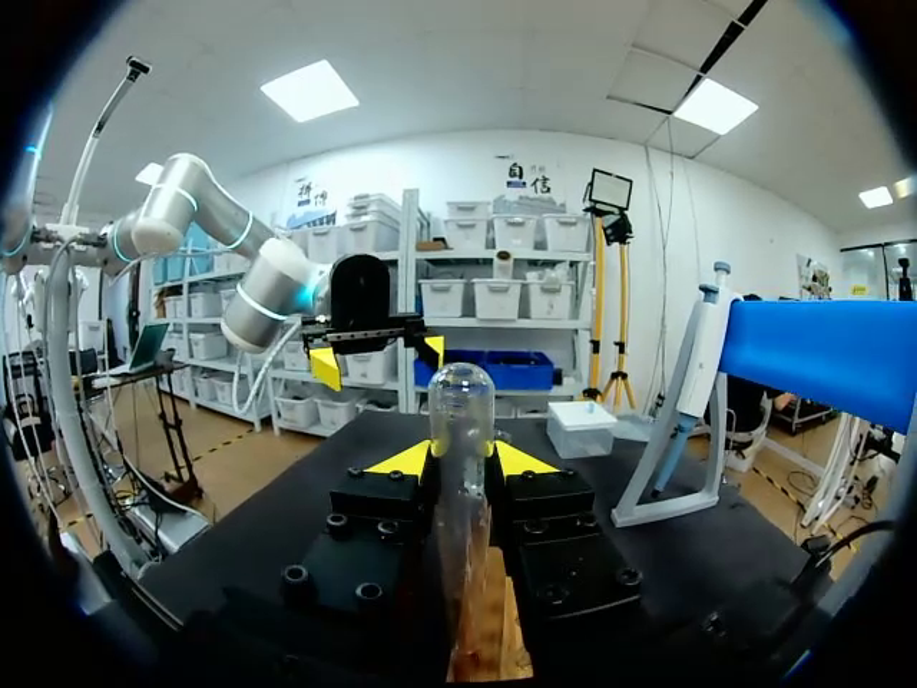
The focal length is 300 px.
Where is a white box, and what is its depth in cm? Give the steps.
Pixel: (497, 297)
Endpoints: (474, 298), (519, 298)
Size in the image = 519 - 474 = 45 px
Actual size ≈ 25.8 cm
Distance = focal length * actual size / size in the image = 300 * 25.8 / 45 = 172.0 cm
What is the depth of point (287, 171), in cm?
247.4
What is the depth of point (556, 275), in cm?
161.3
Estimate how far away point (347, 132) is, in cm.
217.5
